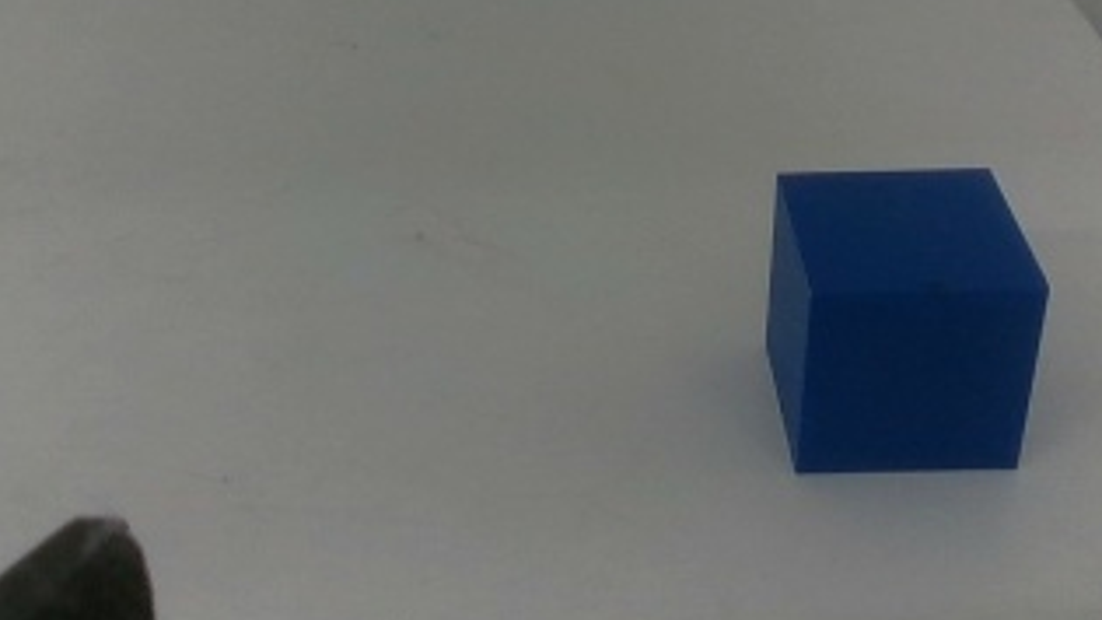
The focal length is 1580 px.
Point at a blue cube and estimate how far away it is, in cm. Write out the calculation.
Position in the image: (907, 274)
Edges: (904, 174), (911, 468)
Size in pixels = sqrt((911 - 904)^2 + (468 - 174)^2) = 294 px
Actual size: about 6.8 cm
Depth = focal length * actual size / size in pixels = 1580 * 6.8 / 294 = 36.5 cm
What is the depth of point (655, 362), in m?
0.40
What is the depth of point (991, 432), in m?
0.36
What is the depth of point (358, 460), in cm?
37.1
